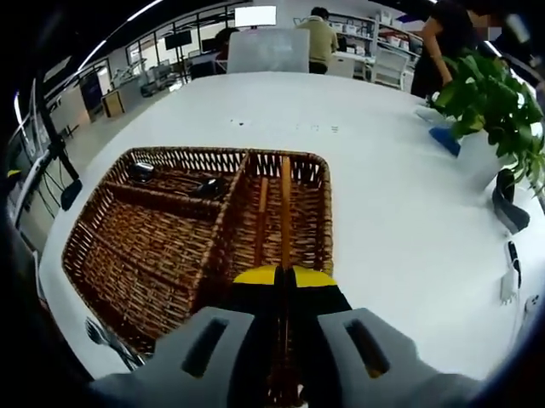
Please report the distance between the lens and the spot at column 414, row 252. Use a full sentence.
The spot at column 414, row 252 sits 17.8 centimeters from the camera.
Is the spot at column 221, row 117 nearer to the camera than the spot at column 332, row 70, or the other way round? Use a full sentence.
Comparing the spot at column 332, row 70 with the spot at column 221, row 117, the nearer to the camera is the spot at column 221, row 117.
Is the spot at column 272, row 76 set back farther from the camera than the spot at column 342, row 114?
Yes
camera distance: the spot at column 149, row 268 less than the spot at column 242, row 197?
Yes
